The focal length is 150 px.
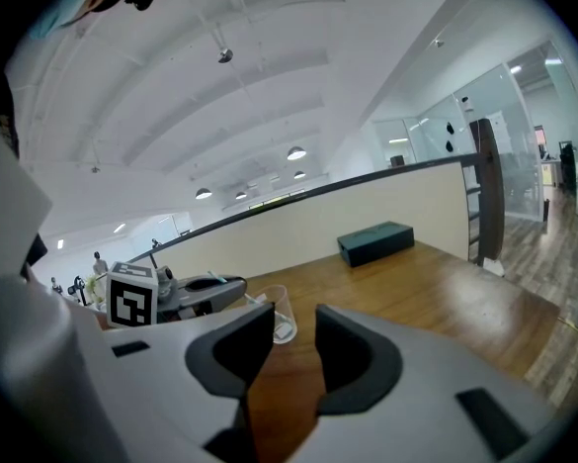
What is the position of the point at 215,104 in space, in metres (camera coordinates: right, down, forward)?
(-1.535, -2.592, 2.349)

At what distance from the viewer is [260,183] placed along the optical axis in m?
6.098

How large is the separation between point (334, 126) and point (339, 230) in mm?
3788

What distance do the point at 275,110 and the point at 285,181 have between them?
10.879ft

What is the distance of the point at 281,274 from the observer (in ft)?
1.951

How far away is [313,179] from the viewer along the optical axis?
5.688m

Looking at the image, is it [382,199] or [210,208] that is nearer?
[382,199]

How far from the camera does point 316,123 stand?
3.695 meters

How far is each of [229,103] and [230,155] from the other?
1842 millimetres

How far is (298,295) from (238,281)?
0.242 m

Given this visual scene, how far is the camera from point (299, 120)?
11.361ft

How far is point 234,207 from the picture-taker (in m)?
6.299

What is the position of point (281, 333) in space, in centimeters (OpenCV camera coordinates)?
(-1.7, 19.5, 25.2)

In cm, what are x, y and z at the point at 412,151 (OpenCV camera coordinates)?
(281.8, -184.5, 254.3)

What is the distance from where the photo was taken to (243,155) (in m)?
4.362

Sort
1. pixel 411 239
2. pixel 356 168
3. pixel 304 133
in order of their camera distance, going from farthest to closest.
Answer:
1. pixel 304 133
2. pixel 356 168
3. pixel 411 239

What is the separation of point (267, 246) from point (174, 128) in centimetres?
386.6

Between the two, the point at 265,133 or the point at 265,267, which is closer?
the point at 265,267

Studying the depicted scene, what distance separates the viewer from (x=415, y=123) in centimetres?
234.5

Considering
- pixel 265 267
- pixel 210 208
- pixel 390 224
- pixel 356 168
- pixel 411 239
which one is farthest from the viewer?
pixel 210 208

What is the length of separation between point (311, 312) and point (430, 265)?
1.085ft

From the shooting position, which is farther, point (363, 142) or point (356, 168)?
point (356, 168)

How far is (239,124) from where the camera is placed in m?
3.120
